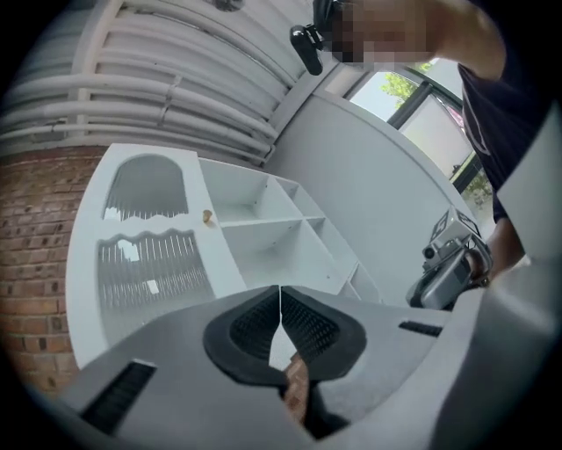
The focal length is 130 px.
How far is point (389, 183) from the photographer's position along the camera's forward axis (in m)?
0.782

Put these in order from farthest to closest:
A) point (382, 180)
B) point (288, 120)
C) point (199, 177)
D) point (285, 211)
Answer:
point (288, 120) > point (382, 180) > point (285, 211) > point (199, 177)

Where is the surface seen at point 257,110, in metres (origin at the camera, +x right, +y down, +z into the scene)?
(-0.243, -1.242, 1.177)

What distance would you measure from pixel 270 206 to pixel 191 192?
46.2cm

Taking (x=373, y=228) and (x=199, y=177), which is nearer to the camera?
(x=199, y=177)

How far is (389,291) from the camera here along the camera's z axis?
789mm

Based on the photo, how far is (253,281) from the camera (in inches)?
20.49

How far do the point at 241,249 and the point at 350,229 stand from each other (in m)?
0.877

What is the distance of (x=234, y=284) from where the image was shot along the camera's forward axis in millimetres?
221

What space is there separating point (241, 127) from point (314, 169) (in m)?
0.942

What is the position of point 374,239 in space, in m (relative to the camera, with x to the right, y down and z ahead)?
(0.715, 0.119, 0.876)

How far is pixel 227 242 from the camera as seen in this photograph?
1.291ft

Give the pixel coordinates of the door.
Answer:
(150, 256)

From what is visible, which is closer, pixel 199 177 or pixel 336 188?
pixel 199 177

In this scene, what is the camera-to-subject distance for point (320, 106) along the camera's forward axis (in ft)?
3.442

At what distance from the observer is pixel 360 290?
693 millimetres

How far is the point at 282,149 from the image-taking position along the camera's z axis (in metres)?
1.389

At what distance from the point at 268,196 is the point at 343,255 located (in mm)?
567
